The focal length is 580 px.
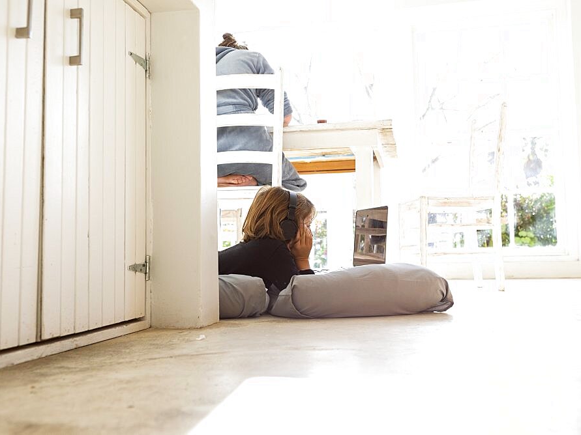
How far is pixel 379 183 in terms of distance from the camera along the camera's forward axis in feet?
11.5

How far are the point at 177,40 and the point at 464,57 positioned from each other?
3607mm

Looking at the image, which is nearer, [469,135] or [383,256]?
[383,256]

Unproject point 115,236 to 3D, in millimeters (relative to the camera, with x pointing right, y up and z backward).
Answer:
(-471, -52, -1548)

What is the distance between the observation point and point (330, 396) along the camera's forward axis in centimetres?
89

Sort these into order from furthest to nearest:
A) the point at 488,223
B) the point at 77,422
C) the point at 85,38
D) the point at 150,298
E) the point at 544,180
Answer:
the point at 544,180 > the point at 488,223 > the point at 150,298 > the point at 85,38 > the point at 77,422

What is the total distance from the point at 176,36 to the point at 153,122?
28 centimetres

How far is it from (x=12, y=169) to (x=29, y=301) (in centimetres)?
28

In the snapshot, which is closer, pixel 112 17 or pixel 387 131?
pixel 112 17

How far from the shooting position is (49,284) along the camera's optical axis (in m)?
1.26

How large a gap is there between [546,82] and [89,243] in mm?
4344

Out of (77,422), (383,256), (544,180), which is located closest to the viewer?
(77,422)

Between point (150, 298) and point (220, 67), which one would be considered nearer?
point (150, 298)

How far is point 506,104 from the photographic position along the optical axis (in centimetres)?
327

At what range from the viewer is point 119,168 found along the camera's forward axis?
62.3 inches

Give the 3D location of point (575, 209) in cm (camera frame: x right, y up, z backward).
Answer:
(222, 6, -454)

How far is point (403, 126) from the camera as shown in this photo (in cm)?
485

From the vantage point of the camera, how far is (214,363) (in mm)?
1165

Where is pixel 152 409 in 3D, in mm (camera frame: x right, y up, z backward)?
(-197, -275, -823)

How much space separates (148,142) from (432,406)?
125 cm

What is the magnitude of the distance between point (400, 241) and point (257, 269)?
5.56 ft

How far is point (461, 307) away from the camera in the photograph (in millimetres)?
2305

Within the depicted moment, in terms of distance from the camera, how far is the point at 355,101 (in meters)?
5.09
